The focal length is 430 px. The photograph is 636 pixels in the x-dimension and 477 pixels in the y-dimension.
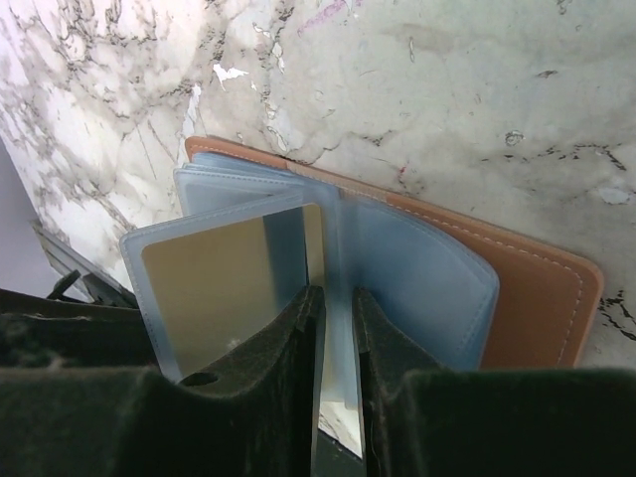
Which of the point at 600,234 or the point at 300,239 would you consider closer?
the point at 600,234

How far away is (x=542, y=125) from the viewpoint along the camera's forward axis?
0.282ft

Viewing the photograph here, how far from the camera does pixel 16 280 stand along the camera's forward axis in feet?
2.010

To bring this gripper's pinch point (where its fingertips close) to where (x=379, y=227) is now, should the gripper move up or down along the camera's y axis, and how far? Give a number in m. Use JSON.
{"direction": "up", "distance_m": 0.023}

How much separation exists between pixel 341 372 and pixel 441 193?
8.9 cm

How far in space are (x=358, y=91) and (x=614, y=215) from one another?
0.070m

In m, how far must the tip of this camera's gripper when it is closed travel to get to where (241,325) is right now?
0.036

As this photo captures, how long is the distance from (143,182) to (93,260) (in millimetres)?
228

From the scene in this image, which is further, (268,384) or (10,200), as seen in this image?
(10,200)

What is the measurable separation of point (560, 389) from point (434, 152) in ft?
0.278

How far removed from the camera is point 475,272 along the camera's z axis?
0.108 meters

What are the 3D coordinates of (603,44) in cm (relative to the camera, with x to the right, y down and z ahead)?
(5.1, -3.5, 7.3)

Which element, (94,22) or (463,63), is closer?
(463,63)

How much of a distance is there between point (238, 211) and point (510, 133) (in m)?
0.084

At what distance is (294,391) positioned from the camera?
0.272 feet

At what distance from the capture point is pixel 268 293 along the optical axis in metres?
0.153

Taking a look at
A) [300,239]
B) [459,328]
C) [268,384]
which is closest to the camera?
[268,384]

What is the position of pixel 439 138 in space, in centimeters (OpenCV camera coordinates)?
(3.0, -2.5, 10.5)

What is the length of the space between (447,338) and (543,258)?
37 mm

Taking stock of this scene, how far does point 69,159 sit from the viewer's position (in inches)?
13.94

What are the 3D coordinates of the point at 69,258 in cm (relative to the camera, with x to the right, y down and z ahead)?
(-29.2, 2.4, 53.0)

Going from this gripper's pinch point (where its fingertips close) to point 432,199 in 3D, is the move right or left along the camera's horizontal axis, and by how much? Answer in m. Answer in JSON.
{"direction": "right", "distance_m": 0.024}

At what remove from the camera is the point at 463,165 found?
0.103 m

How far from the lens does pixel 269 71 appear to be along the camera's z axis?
0.141 m

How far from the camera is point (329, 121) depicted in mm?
130

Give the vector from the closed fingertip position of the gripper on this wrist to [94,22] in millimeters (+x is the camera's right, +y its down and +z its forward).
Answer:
(-116, -126, 71)

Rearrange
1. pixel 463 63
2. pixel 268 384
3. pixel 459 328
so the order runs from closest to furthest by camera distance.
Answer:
pixel 268 384 → pixel 463 63 → pixel 459 328
